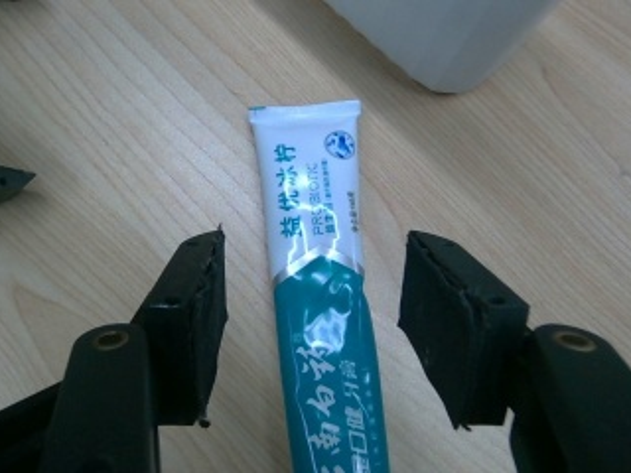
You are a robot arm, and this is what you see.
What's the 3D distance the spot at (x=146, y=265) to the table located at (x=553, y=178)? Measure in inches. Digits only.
6.8
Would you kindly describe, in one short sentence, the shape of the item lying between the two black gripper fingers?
It is long and narrow, with a flat, straight edge at its far end.
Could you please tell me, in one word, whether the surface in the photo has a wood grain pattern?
Yes
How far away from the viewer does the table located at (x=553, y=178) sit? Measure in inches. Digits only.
7.5
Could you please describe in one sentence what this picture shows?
A white and teal toothpaste tube with Chinese writing lies on a light wood-grain surface between two black gripper fingers, with part of a pale container at the top and a dark pointed object at the left edge.
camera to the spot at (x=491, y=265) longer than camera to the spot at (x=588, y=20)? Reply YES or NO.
NO.
